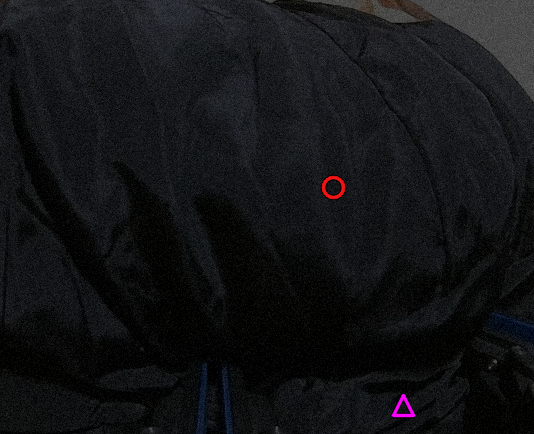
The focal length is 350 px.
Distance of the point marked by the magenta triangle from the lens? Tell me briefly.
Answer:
Close to 98mm.
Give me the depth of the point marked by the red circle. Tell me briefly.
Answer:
The depth is 95mm.
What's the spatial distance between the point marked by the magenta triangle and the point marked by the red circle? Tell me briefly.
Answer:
roughly 75mm
